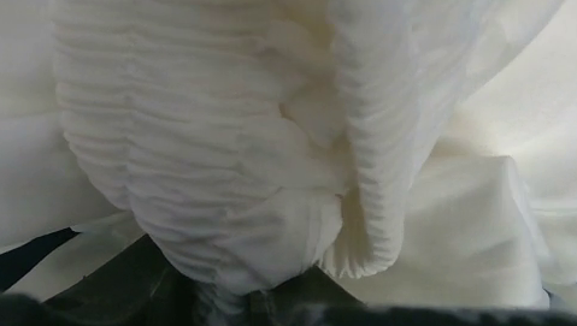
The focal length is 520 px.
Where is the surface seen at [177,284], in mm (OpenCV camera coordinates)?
(-18, 20, 84)

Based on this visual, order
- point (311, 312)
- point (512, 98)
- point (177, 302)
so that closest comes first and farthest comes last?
point (311, 312)
point (177, 302)
point (512, 98)

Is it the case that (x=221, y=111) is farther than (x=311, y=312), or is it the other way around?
(x=221, y=111)

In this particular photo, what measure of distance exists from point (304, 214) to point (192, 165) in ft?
0.066

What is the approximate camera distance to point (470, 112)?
4.91 inches

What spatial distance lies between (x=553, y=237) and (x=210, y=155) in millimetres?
130

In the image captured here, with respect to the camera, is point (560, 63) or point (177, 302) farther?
point (560, 63)

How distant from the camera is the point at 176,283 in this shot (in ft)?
0.276

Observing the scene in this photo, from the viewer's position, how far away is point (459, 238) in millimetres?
138

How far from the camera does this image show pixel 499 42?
0.113 m

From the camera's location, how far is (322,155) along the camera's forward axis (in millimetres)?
91

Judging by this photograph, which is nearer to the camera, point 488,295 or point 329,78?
point 329,78

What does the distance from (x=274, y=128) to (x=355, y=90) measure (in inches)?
0.58

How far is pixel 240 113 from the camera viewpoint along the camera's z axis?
85 millimetres

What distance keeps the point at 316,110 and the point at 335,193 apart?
15 millimetres

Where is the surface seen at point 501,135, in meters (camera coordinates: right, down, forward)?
(0.051, -0.007, 0.131)

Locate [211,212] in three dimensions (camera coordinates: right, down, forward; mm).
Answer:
(-13, 8, 85)

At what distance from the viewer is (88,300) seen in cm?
7.2

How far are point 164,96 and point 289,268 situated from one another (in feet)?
0.113

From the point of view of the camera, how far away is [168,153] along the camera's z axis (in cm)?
8.3

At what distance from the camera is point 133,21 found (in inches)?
3.16

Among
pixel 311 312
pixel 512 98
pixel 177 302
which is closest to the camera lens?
pixel 311 312

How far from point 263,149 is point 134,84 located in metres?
0.023
